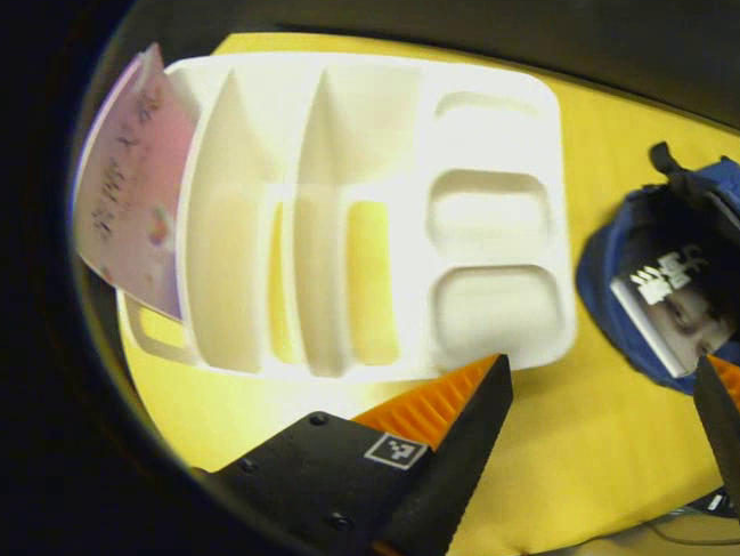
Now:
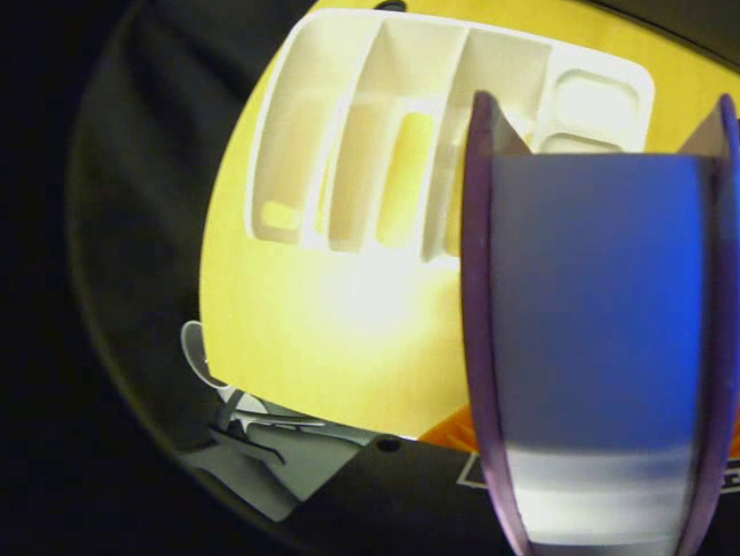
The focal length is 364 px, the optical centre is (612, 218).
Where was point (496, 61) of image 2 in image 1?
[363, 105]
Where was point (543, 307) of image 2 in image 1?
moved
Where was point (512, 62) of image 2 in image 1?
[381, 102]
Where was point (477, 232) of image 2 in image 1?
moved
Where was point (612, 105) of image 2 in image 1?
[507, 130]
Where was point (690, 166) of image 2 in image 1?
moved
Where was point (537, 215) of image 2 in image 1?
moved
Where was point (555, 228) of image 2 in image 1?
moved
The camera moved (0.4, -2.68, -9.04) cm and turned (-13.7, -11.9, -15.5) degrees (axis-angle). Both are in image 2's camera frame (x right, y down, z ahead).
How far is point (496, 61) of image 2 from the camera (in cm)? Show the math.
Match in image 1: (363, 105)
Lens distortion: too large to triangulate
Depth ~ 31.3 cm
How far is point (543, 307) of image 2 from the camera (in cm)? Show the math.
Match in image 1: it moved, so can't triangulate
Depth ~ 7.0 cm
